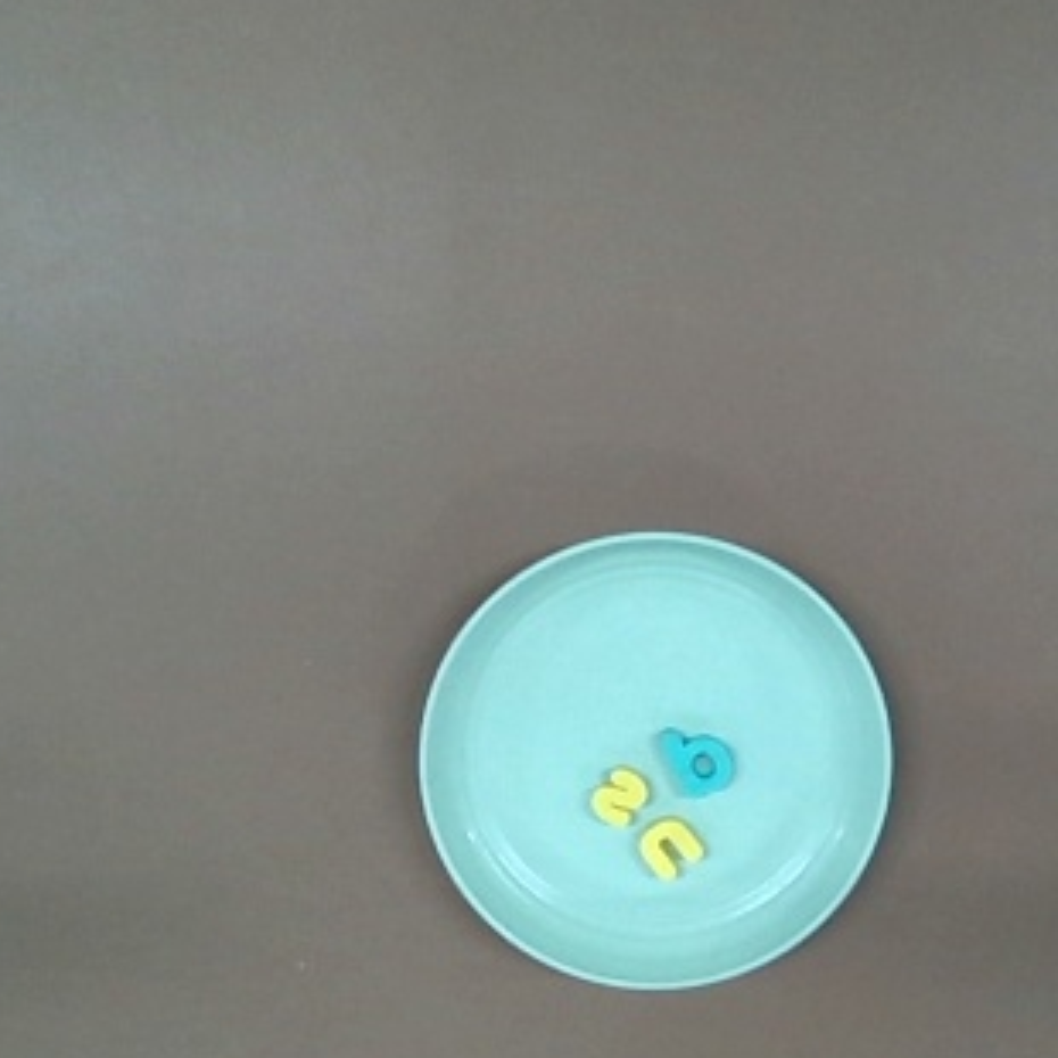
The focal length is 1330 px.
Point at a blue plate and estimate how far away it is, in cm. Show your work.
Location: (660, 721)
Edge pixels: (421, 761), (892, 761)
Size in pixels = 892 − 421 = 471 px
True size ≈ 19.9 cm
Distance from the camera = focal length × true size / size in pixels = 1330 × 19.9 / 471 = 56.2 cm
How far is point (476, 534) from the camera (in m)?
0.564
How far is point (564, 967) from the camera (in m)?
0.573
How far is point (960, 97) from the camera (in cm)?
53.5
